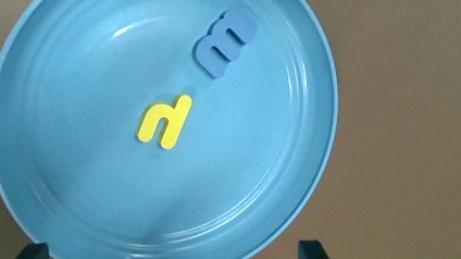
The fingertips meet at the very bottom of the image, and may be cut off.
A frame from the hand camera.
Which way, up or down in its own camera frame, should the end effector shift to point directly at the blue letter at (222, 41)? Reply in plain English. Up.
What is the separation between the fingertips and the sky blue plate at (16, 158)? Round it. Reply in plain English. My estimate: 4 inches.
How much left-right adjustment before the fingers are lined up with the blue letter at (222, 41)? Round it. Reply in plain English. Should be 1 inch right.
aligned with the yellow letter at (171, 119) within 0.7 inches? True or false? False
I need the approach-axis distance from the fingertips to the yellow letter at (171, 119). Round it. Reply in plain English. Around 3 inches to go.
